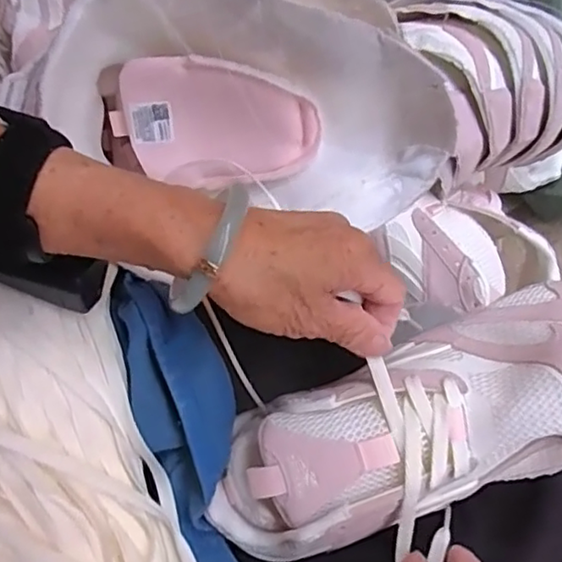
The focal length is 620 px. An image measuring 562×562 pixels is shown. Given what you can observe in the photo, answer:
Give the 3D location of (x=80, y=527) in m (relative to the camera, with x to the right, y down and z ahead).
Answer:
(-0.100, 0.123, 0.317)

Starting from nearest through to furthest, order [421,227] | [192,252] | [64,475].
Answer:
[192,252], [64,475], [421,227]

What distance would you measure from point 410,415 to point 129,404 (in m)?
0.15

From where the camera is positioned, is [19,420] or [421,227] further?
[421,227]

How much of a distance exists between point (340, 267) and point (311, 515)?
136 mm

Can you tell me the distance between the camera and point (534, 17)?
508 mm

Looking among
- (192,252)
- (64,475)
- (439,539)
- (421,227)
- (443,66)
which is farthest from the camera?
(421,227)

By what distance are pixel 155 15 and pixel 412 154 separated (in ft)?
0.53

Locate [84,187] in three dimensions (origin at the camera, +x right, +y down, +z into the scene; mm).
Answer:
(-83, -40, 262)

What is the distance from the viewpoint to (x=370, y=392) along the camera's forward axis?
1.088 feet

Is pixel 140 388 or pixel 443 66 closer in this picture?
pixel 140 388

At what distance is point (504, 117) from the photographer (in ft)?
1.65

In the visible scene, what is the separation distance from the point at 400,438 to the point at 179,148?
213 mm

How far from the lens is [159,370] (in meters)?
0.34

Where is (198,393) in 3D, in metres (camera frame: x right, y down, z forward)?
(-0.045, 0.061, 0.340)

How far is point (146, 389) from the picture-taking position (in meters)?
0.34

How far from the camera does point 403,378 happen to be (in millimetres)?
332

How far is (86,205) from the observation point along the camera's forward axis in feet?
0.86

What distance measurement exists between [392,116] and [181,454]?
0.751 ft

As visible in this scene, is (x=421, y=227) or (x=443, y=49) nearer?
(x=443, y=49)

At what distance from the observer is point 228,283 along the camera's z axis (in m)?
0.27

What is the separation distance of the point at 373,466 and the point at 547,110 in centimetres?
35.8

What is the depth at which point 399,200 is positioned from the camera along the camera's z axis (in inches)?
13.85
